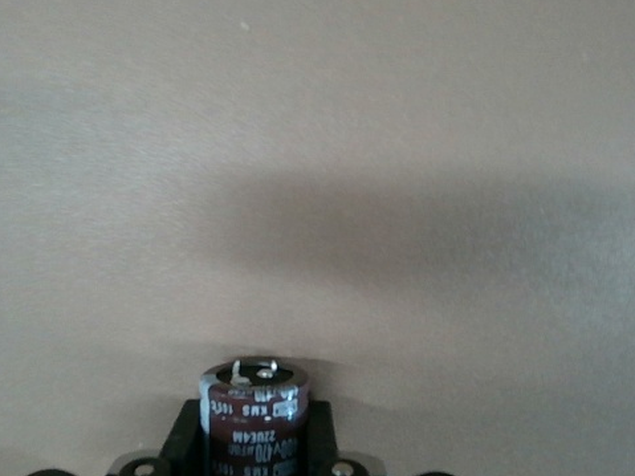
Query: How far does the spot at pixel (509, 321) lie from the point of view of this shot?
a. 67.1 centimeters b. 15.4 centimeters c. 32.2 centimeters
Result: b
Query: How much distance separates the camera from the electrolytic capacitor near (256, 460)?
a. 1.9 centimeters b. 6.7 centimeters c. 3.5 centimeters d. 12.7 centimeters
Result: d
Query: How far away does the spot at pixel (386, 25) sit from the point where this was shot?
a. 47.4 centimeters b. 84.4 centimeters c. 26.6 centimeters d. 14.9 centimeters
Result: d
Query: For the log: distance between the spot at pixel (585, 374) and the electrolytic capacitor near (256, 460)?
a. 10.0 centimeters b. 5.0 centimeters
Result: a
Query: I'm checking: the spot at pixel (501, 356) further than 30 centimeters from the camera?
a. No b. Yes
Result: a
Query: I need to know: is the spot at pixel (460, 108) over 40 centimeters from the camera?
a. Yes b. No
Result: b
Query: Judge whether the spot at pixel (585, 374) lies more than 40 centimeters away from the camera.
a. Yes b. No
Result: b
